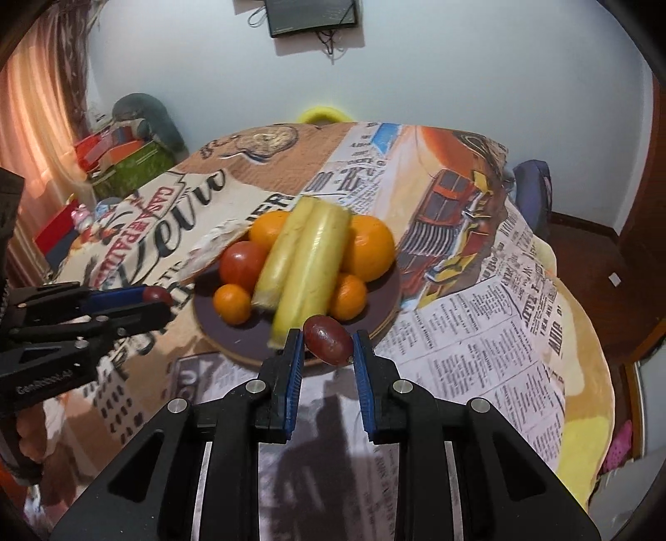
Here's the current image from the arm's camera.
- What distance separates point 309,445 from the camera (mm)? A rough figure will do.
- Approximately 141 millimeters.
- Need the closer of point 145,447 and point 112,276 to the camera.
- Point 145,447.
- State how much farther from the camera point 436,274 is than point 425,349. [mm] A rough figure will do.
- Approximately 53 millimeters.
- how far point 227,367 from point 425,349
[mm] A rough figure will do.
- Approximately 154 millimeters.
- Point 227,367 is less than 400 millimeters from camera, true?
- Yes.
